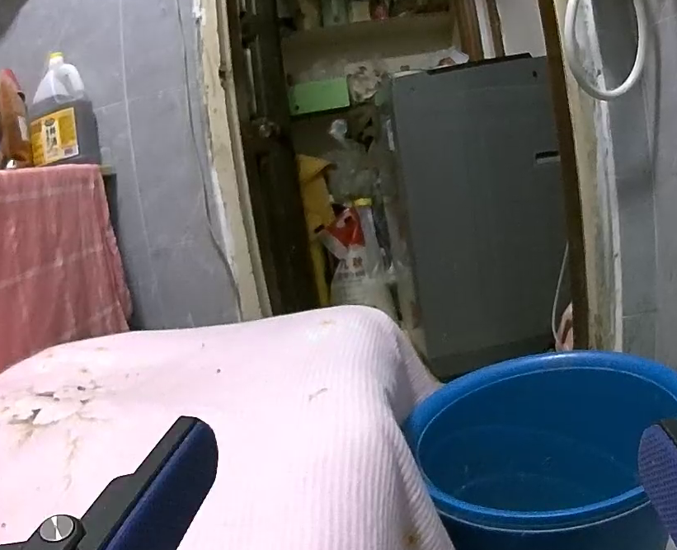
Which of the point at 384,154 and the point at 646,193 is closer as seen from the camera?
the point at 646,193

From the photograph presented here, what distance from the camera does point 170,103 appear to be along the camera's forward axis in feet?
2.949

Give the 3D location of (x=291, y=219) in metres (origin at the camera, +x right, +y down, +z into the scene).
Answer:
(-0.166, -0.192, 1.765)

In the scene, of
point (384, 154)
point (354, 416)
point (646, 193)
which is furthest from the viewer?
point (384, 154)

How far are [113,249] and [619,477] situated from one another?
34.29 inches

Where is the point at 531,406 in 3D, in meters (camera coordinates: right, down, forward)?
(0.205, 0.143, 0.505)

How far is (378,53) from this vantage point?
2.060 metres

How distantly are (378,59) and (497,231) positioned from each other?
116.6cm

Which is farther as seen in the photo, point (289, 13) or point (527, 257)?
point (289, 13)

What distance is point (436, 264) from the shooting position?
1303 mm

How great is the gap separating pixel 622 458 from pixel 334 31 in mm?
2056

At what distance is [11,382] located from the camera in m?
0.467

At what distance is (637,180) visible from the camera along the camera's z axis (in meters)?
0.866

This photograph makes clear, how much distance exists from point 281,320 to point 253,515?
1.053 feet

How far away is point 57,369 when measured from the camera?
487mm

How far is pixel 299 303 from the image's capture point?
181.3 centimetres

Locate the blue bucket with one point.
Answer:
(551, 509)

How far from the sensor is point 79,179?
0.778 meters
